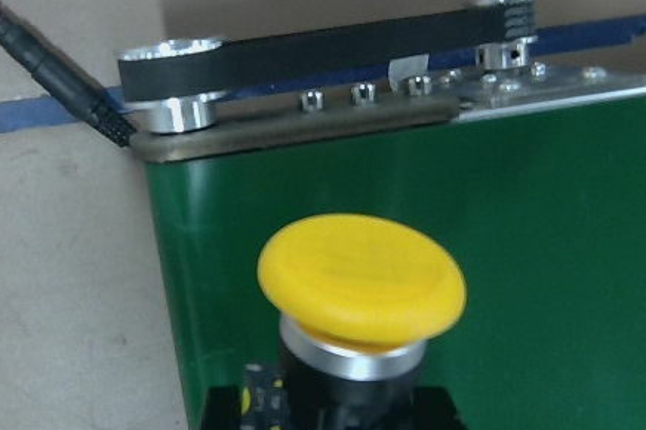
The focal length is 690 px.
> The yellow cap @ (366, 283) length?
3.9 centimeters
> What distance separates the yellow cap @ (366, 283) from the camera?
12.7 centimeters
